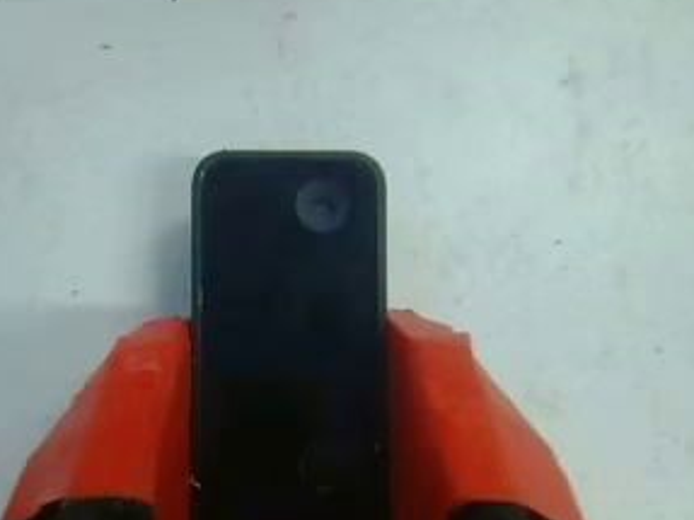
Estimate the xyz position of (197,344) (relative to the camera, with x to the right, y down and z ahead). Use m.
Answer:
(-0.022, 0.012, 0.104)

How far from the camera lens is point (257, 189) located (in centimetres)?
10.9

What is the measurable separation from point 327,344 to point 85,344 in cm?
3.9

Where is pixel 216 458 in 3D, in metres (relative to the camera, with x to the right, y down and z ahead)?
(-0.019, 0.028, 0.100)

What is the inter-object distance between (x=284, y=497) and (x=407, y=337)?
29 mm

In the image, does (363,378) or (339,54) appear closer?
(363,378)

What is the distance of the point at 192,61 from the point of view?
0.123 meters

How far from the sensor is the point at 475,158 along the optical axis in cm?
12.7

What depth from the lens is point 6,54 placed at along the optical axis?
11.9 cm

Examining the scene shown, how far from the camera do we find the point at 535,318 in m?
0.124

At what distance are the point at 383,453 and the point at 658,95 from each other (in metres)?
0.078

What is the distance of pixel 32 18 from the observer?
0.121 m

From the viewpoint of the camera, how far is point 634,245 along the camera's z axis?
0.129 meters

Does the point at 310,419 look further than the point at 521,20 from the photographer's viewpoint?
No

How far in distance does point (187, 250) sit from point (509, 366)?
5.6 cm

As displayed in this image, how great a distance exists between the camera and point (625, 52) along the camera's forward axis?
0.135 m

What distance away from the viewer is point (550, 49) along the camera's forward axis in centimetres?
13.3

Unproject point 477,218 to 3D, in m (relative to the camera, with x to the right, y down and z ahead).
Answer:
(0.021, -0.006, 0.125)

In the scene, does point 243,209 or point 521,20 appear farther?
point 521,20

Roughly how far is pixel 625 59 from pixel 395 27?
0.129 ft
